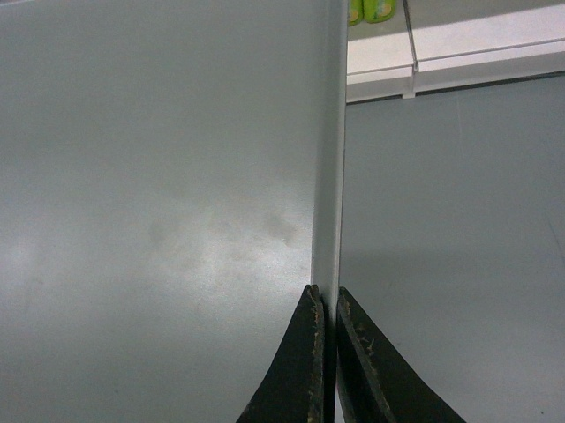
Along the viewing direction, how far away is the spot at pixel <165, 251>?

It's 12.0 cm away.

Report the depth value at the spot at pixel <261, 264>.

Depth: 11.1 cm.

What's the depth of the spot at pixel <195, 77> in this frame?

Estimated at 13.9 cm.

Along the viewing direction, how far away is the spot at pixel <253, 382>?

10.1 cm from the camera.

Depth estimate for the spot at pixel <26, 347>, please.

12.5 cm, roughly.

Please tell me the depth of the spot at pixel <160, 405> as seen from the camera.

10.7 cm.

How far away from the viewer does the spot at pixel <134, 255> sit?

Looks like 12.2 cm.

